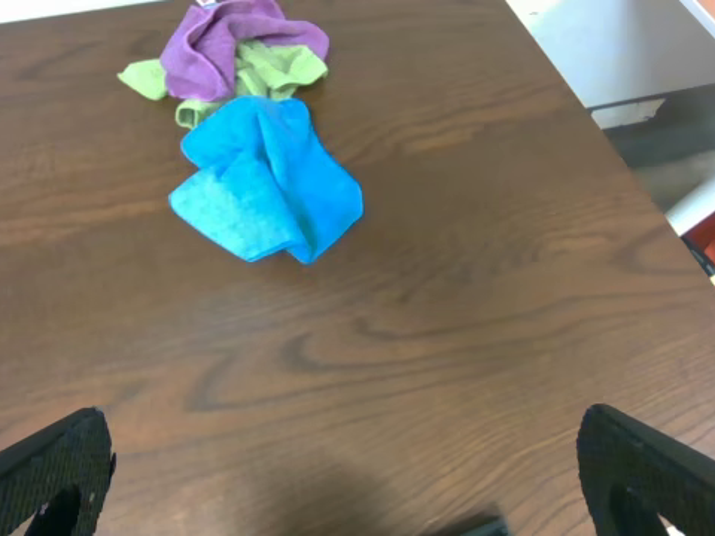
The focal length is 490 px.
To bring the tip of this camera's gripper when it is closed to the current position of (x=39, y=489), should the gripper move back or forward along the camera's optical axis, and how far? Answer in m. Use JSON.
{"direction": "back", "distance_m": 0.023}

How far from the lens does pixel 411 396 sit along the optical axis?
460mm

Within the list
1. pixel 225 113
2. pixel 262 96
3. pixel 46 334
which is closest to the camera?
pixel 46 334

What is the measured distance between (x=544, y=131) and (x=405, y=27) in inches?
9.79

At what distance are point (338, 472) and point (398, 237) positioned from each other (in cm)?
24.8

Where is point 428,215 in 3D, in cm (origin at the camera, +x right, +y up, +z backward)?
(8.0, 6.0, -55.2)

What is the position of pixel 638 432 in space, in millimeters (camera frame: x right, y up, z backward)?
(46, -27, -81)

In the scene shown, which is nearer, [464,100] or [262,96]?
[262,96]

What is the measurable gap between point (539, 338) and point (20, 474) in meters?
0.495

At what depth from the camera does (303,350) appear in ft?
1.532

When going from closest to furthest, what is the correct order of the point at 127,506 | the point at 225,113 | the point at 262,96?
the point at 127,506 → the point at 225,113 → the point at 262,96

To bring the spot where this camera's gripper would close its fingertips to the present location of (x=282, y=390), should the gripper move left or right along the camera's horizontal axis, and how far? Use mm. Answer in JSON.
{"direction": "left", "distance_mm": 66}

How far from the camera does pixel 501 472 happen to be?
440 millimetres

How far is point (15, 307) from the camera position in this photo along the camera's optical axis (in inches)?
17.82

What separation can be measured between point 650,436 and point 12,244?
57.1 centimetres

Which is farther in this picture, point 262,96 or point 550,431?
point 262,96

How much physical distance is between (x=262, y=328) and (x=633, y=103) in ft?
4.241

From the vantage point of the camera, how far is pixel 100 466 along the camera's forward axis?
0.091m

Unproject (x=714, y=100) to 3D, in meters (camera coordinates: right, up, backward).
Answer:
(1.119, 0.527, -1.548)

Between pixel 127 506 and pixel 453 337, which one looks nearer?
pixel 127 506

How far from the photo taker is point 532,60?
2.259 ft

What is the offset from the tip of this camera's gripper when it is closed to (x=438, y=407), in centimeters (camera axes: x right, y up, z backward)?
(8.0, -9.7, -36.4)

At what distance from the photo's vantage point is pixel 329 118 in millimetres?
600

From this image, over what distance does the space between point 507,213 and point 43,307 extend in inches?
19.74

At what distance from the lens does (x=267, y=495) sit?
409 mm

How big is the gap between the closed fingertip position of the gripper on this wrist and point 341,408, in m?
0.366

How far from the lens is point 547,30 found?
987 millimetres
